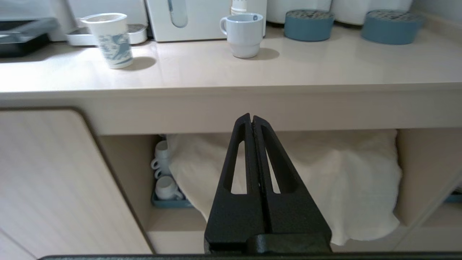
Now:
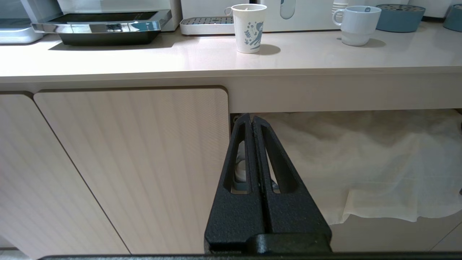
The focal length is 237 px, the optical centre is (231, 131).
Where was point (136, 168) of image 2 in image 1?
[16, 191]
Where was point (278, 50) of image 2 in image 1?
[152, 64]
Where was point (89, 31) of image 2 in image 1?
out of view
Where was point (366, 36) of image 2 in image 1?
[252, 47]
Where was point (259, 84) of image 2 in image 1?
[114, 105]
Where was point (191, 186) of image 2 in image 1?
[86, 209]
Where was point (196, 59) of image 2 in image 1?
[52, 76]
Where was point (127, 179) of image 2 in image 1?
[12, 202]
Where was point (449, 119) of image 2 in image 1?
[382, 134]
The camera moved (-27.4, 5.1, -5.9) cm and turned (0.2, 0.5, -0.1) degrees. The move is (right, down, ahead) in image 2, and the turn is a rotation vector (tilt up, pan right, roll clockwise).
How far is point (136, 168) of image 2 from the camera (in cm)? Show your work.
Match in image 1: (16, 191)
Lens distortion: small
Corrected for the turn = (16, 191) rotated by (-0.2, -0.5, 0.1) degrees = (12, 192)
Shift in x = 12 - 136 = -124 px
Pixels from centre = 12 - 231 = -219 px
Depth = (focal length * move right - pixels from centre * move ahead) / shift = (237 * (-27.4) - (-219) * (-5.9)) / (-124) = (-6493.8 - 1292.1) / (-124) = -7785.9 / (-124) = 62.8 cm
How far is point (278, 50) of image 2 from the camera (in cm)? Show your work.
Match in image 1: (152, 64)
Lens distortion: small
Corrected for the turn = (152, 64) rotated by (-0.2, -0.5, 0.1) degrees = (150, 65)
Shift in x = 150 - 278 = -128 px
Pixels from centre = 150 - 231 = -81 px
Depth = (focal length * move right - pixels from centre * move ahead) / shift = (237 * (-27.4) - (-81) * (-5.9)) / (-128) = (-6493.8 - 477.9) / (-128) = -6971.7 / (-128) = 54.5 cm
